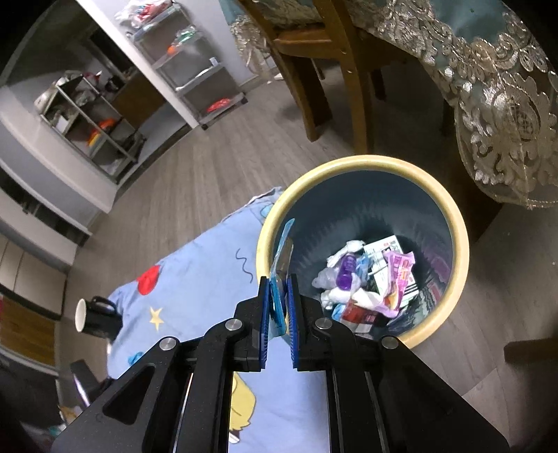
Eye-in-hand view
What's the range from the camera to the spot at [277, 112]? Measure in millimeters. A rough figure will do. Say it as you would aloud.

Nine hundred forty-nine millimetres

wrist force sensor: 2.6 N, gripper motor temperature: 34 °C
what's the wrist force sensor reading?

the wrist force sensor reads 2.6 N.

Is it the case that the spot at [296, 203] is closer to the camera than the yellow bin at [453, 223]? Yes or no?

No

Give the depth of the spot at [104, 225] relative to the camera. Measure in millimeters. A rough figure will do. Say it as you would aloud.

One thousand four hundred thirty-four millimetres

camera to the spot at [369, 135] distance pls
Measure in millimeters. A rough figure will do. Say it as you would aloud.

Three hundred ninety-five millimetres

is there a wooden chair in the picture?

yes, there's a wooden chair near the top.

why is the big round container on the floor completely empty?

it isn't, there are wrappers and other bits inside

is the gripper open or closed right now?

closed, or very nearly

